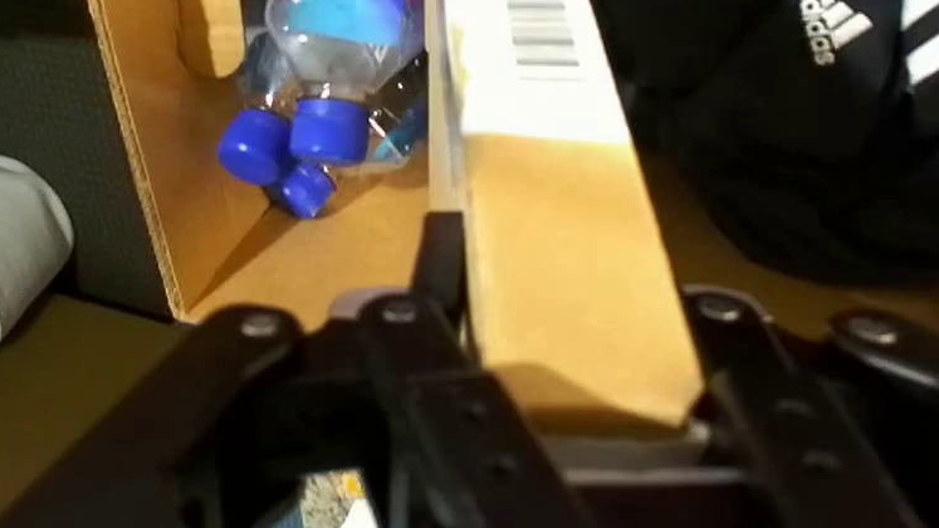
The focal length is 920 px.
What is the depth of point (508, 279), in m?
0.134
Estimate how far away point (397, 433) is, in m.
0.101
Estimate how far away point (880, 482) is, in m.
0.086
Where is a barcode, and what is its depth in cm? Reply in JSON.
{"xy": [537, 13], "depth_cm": 17.6}
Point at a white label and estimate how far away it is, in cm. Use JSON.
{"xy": [537, 76], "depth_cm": 16.5}
